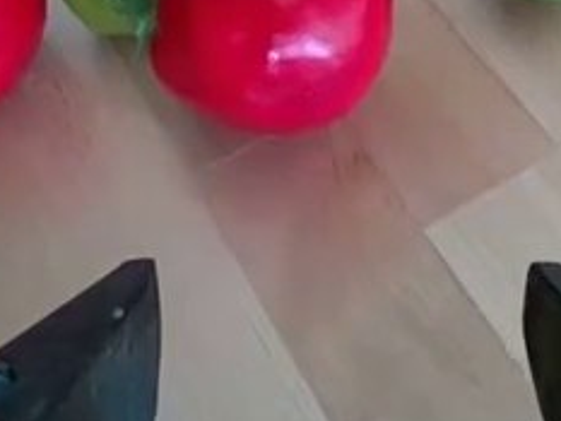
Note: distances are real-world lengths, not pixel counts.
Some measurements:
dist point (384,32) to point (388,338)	77 millimeters
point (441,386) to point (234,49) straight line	96 millimeters
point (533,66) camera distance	234 millimeters
